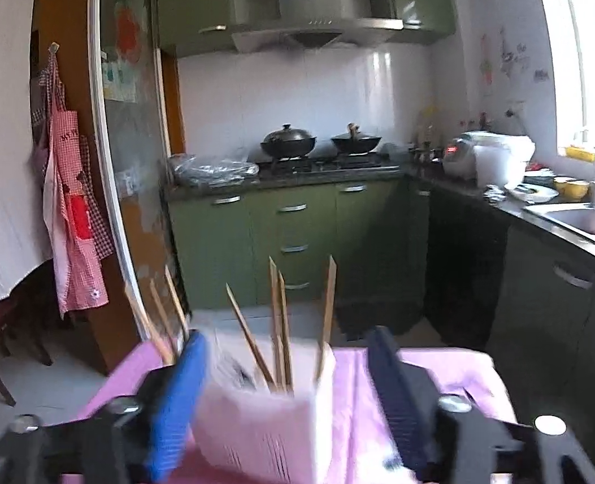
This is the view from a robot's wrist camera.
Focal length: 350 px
- Is point <443, 316> less than 3.6 m away from where the picture was taken?
- Yes.
- Would point <344, 367> be more than 1.2 m from the camera in this shot?
- No.
- Work out how far point <9, 330> is from the camera's viewpoint.
- Around 1.74 m.
- Relative to the camera, is point <65, 237> nearer than point <382, 98>?
- Yes.
- For this image, determine the depth of point <6, 370>.
- Around 1.44 m.
